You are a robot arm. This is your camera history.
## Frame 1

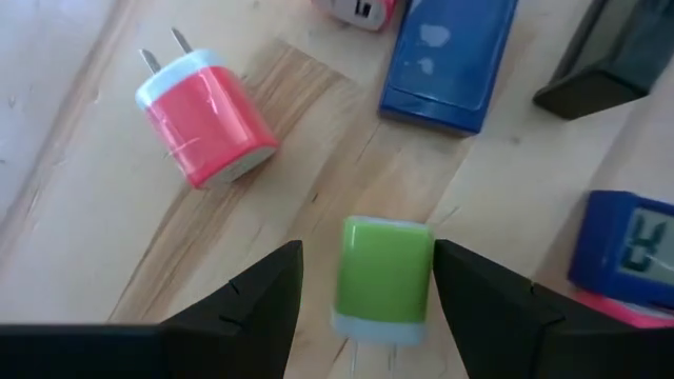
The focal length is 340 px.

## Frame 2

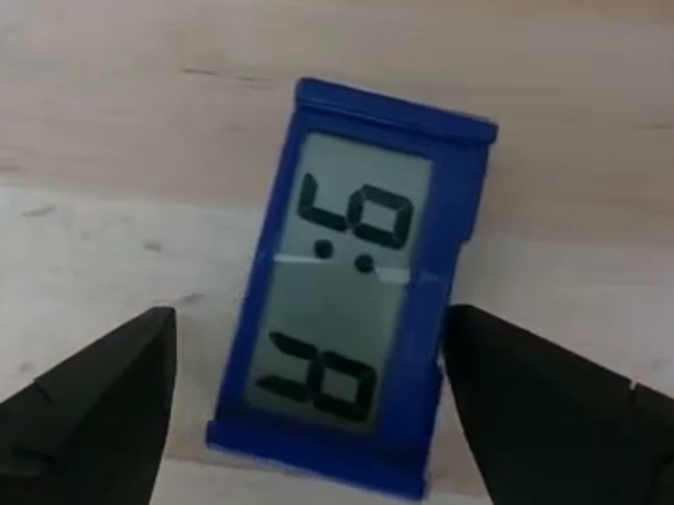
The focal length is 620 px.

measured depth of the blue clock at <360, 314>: 9.7 centimetres
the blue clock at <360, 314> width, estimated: 3.1 centimetres
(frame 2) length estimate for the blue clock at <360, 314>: 5.9 centimetres
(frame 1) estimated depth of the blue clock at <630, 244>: 10.8 centimetres
